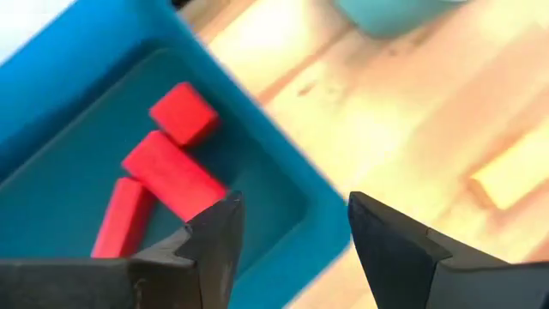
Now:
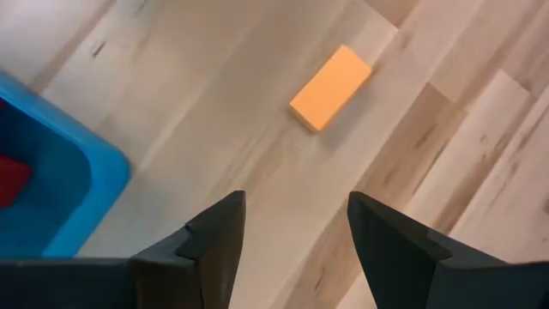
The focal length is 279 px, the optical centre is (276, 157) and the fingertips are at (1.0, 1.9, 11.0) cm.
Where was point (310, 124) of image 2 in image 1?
[491, 199]
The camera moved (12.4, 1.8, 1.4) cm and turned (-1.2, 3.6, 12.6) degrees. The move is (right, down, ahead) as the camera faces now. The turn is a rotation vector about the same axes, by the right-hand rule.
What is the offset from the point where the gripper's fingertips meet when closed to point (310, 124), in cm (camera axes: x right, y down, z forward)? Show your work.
Same point in image 1: (491, 199)
Lens distortion: small
Without the rotation = (491, 199) rotated by (1.2, -3.6, -12.6) degrees = (467, 148)
Shift in x = 467 − 310 = 157 px
Pixels from centre = 467 − 276 = 191 px
Depth = (focal length × move right − pixels from centre × move ahead) ÷ shift = (279 × 12.4 − 191 × 1.4) ÷ 157 = (3459.6 − 267.4) ÷ 157 = 3192.2 ÷ 157 = 20.3 cm
Right of the camera = (x − centre x) × depth ÷ focal length = (310 − 276) × 20.3 ÷ 279 = 2.5 cm
Down from the camera = (y − centre y) × depth ÷ focal length = (124 − 157) × 20.3 ÷ 279 = -2.4 cm
Offset = (right, down, depth) − fingertips = (2.5, -2.4, 20.3) − (1.0, 1.9, 11.0) = (1.5, -4.3, 9.3) cm
Between the fingers? no
